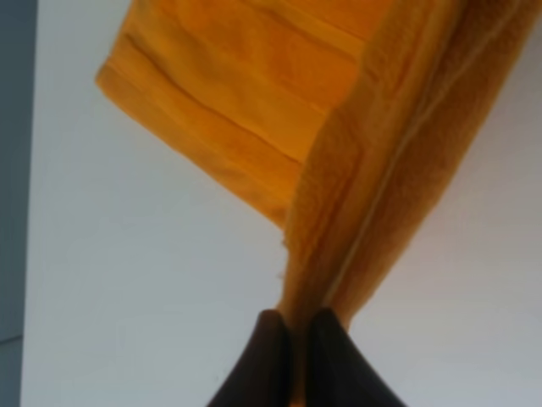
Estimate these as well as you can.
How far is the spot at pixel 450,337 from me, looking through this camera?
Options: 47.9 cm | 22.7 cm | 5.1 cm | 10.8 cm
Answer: 22.7 cm
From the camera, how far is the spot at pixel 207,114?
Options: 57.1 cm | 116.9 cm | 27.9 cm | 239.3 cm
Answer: 27.9 cm
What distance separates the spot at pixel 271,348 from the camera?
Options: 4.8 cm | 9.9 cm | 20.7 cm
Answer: 9.9 cm
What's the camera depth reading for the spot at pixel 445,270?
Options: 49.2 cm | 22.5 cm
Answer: 22.5 cm
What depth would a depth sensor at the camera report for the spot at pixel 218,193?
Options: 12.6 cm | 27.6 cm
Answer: 27.6 cm
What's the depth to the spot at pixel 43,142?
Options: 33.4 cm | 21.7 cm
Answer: 33.4 cm
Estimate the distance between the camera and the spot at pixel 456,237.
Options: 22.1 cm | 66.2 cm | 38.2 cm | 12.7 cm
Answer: 22.1 cm
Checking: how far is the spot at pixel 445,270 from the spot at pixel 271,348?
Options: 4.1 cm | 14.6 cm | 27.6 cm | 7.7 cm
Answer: 14.6 cm
